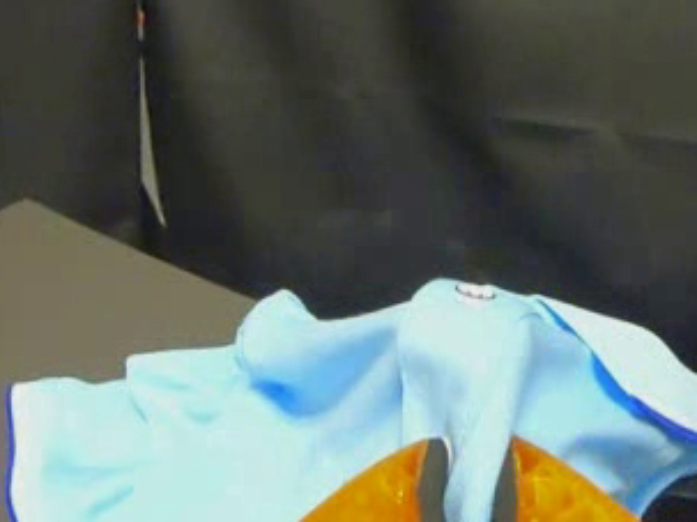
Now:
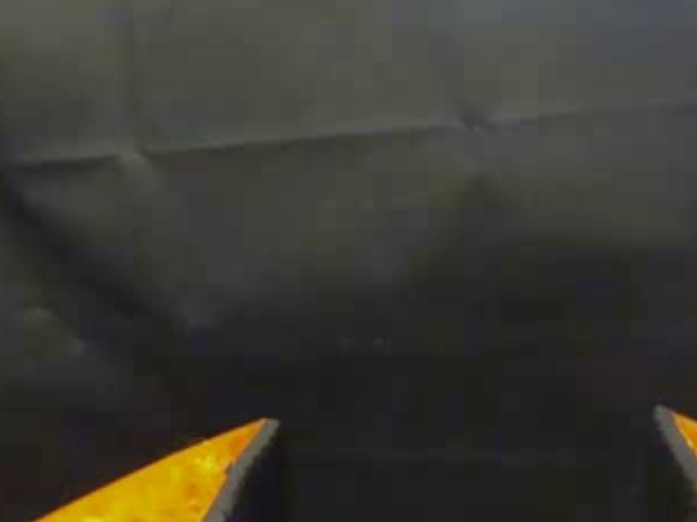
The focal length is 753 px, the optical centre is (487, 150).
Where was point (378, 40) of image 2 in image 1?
out of view
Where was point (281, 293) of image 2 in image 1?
out of view
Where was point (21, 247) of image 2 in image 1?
[464, 187]
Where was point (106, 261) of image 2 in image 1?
[550, 215]
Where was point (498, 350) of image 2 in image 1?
out of view
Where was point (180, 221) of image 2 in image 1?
[635, 197]
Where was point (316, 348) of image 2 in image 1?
out of view
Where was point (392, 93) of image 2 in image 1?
out of view
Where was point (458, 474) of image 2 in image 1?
out of view
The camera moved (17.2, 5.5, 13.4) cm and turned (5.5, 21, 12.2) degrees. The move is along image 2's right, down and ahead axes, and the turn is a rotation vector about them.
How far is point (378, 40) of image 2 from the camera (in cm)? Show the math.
In image 1: out of view, so can't triangulate
Estimated depth: about 61.9 cm
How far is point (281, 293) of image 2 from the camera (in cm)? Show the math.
In image 1: out of view, so can't triangulate
Estimated depth: about 67.2 cm
